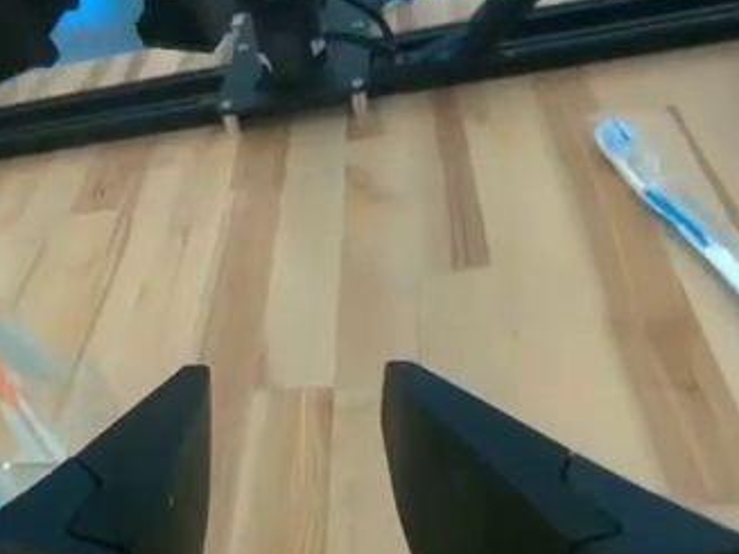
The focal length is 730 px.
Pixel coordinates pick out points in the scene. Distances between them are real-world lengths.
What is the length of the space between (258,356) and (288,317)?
0.103 feet

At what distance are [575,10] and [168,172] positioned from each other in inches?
13.62

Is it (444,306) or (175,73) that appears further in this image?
(175,73)

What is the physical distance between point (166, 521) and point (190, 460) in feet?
0.04

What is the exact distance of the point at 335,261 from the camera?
0.46m

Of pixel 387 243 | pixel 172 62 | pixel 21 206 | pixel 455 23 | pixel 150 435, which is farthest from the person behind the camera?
pixel 172 62

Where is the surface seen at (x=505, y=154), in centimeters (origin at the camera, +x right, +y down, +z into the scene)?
(8.8, -8.2, 51.4)

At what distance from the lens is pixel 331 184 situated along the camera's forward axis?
0.52 meters

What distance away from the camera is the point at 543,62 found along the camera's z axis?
0.58 metres

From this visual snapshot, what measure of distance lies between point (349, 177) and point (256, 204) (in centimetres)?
6.8

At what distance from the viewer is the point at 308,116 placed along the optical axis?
597 mm

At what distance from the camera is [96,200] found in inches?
21.88

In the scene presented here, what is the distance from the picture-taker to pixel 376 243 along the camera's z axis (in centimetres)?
46.5

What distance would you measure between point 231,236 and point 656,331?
0.855 ft

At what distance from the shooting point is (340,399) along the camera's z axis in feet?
1.24

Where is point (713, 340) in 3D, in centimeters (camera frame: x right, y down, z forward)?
(15.8, 2.9, 37.7)

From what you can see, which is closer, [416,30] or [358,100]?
[358,100]

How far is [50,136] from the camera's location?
625 mm

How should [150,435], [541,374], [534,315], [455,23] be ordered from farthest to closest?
[455,23] > [534,315] > [541,374] > [150,435]

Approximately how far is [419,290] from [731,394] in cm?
15.5

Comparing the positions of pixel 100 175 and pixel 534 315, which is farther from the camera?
pixel 100 175

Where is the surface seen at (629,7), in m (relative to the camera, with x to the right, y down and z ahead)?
(0.197, -0.208, 0.601)

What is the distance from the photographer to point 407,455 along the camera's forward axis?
0.317ft
